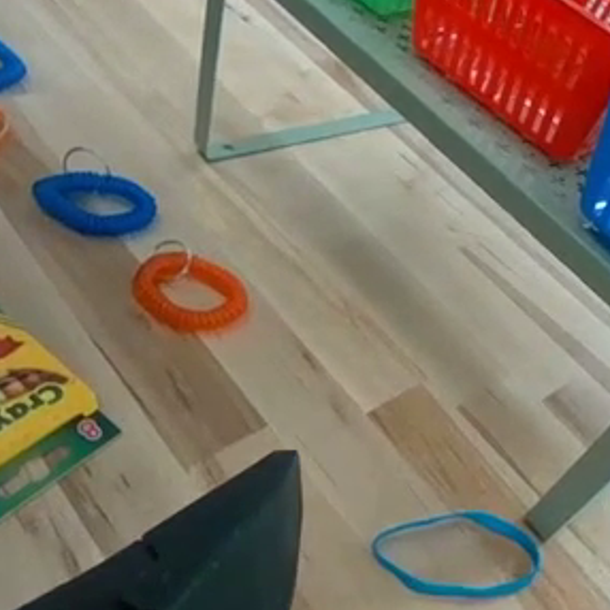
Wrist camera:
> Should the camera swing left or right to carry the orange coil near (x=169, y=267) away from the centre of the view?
right
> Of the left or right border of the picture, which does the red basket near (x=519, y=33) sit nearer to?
right
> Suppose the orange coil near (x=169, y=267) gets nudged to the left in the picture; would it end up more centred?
no
